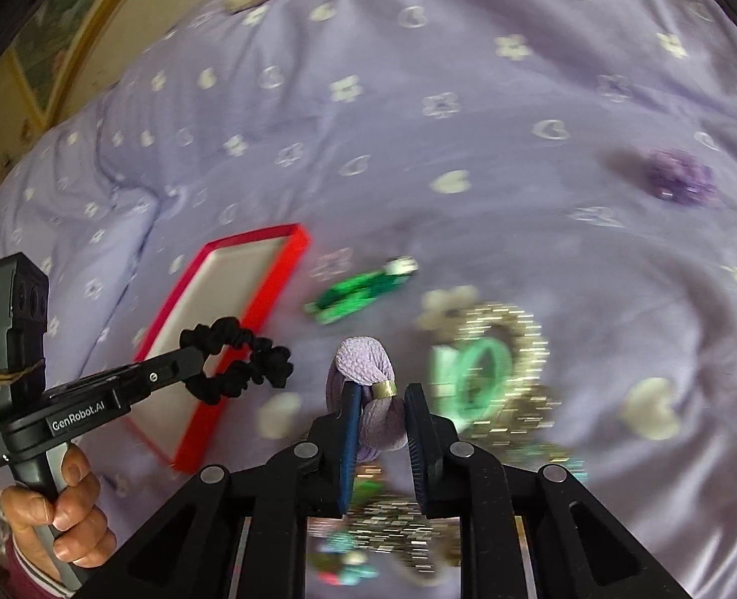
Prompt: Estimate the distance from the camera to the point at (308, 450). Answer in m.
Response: About 0.073 m from the camera.

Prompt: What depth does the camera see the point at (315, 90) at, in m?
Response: Looks like 0.387 m.

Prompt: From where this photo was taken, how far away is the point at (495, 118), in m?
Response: Maybe 0.307 m.

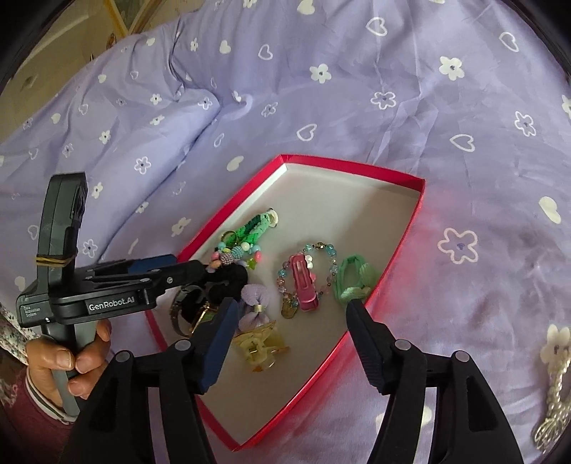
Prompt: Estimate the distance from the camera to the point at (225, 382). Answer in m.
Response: About 0.158 m from the camera.

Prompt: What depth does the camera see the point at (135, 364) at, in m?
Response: Looks like 0.060 m.

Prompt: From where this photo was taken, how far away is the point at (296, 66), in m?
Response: Maybe 0.330 m.

